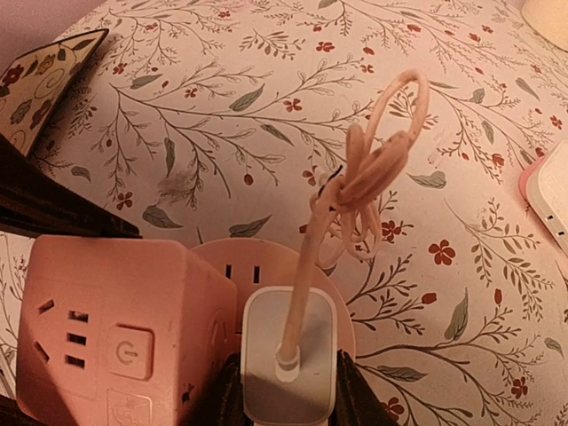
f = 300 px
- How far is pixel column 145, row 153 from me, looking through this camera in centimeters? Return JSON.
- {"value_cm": 20.8}
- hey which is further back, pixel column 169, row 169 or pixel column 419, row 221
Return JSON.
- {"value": "pixel column 169, row 169"}
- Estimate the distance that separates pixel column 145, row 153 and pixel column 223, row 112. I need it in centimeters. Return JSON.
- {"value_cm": 6.7}
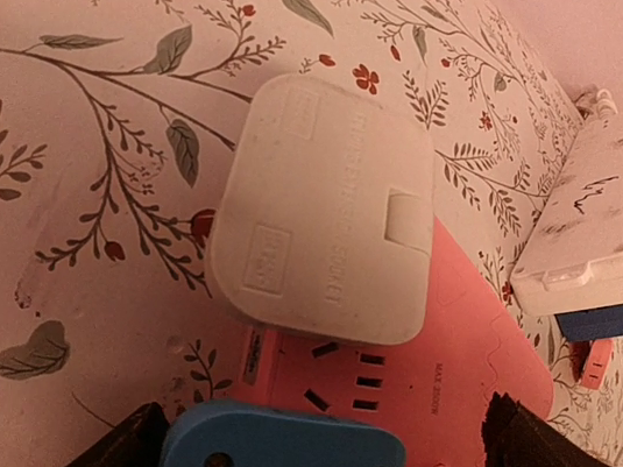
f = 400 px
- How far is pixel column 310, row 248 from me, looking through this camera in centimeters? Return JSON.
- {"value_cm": 8.6}
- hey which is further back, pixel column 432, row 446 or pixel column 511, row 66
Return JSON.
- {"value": "pixel column 511, row 66"}
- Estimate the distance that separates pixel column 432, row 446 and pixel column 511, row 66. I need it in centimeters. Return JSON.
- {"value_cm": 32.1}
